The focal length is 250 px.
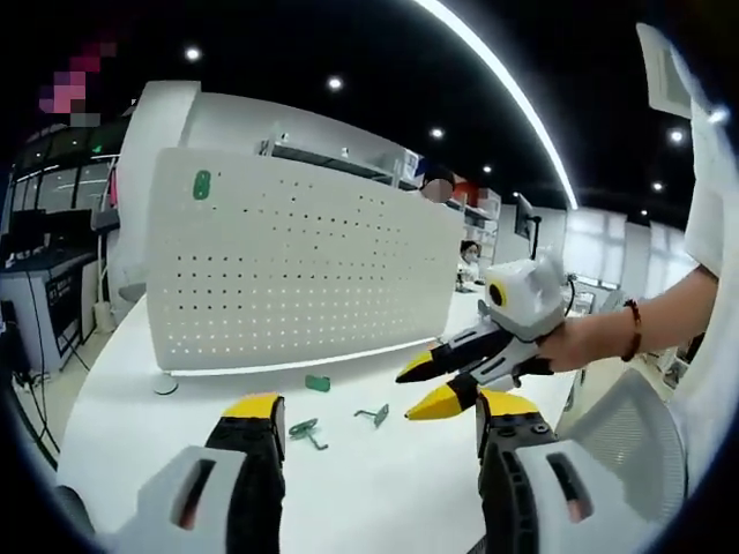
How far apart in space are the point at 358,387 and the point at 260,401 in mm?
349

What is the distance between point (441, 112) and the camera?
8.680ft

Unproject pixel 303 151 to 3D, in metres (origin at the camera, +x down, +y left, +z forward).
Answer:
(-1.273, 0.708, 2.057)

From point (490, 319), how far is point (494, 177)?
530.4 cm

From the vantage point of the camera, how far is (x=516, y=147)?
119.26 inches

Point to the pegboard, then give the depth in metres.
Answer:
[300, 261], 0.404 metres

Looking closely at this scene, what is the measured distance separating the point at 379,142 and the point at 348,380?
3.56 meters

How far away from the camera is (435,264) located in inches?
24.05

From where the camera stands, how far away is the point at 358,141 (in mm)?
2980

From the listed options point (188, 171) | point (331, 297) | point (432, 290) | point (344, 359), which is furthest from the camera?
point (432, 290)

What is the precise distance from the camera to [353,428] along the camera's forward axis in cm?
30.1

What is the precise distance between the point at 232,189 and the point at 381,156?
341.9cm

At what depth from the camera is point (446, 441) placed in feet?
0.94

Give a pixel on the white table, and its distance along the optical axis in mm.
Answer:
(381, 485), 206 mm

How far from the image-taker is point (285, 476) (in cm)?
19.4

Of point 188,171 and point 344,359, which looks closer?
point 188,171

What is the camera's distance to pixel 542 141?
2054 mm

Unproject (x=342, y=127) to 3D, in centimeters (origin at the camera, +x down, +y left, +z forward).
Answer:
(-208.5, 45.2, 278.5)

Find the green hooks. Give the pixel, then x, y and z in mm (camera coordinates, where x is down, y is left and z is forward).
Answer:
[307,431], at (198, 91, 274)

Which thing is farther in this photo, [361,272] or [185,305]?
[361,272]
